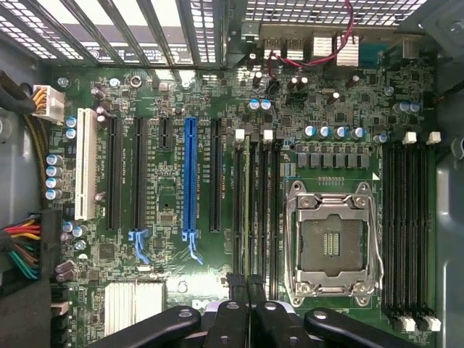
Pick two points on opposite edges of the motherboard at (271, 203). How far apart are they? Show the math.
Real span ≈ 32.1 cm
Edges: (49, 203), (433, 203)
Span in the image = 433 - 49 = 384 px
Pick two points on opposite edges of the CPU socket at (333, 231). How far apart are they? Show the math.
Real span ≈ 8.4 cm
Edges: (333, 193), (333, 295)
Span in the image = 295 - 193 = 102 px
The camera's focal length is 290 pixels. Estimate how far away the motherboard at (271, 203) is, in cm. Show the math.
Distance from the camera = focal length * real span / span in the image = 290 * 32.1 / 384 = 24.2 cm
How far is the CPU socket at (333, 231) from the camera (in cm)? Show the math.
Distance from the camera = focal length * real span / span in the image = 290 * 8.4 / 102 = 23.9 cm
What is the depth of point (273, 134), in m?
0.23
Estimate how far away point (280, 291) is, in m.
0.23
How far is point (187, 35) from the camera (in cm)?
18.3
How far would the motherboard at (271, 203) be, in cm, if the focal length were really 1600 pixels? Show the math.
Distance from the camera = focal length * real span / span in the image = 1600 * 32.1 / 384 = 133.8 cm
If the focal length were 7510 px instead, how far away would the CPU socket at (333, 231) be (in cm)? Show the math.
Distance from the camera = focal length * real span / span in the image = 7510 * 8.4 / 102 = 618.5 cm
